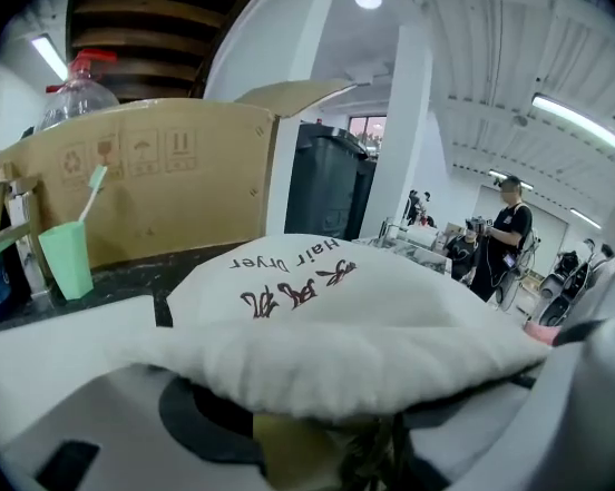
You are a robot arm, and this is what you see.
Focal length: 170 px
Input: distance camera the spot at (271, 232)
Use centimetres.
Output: roughly 70.0 centimetres
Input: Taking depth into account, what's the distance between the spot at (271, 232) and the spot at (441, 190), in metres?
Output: roughly 6.064 metres
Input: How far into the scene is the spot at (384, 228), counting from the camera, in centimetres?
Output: roughly 85.0 centimetres
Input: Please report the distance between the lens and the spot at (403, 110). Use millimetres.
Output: roughly 904 millimetres
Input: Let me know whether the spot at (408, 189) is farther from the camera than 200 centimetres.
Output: no
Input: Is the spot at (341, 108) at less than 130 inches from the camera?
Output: no
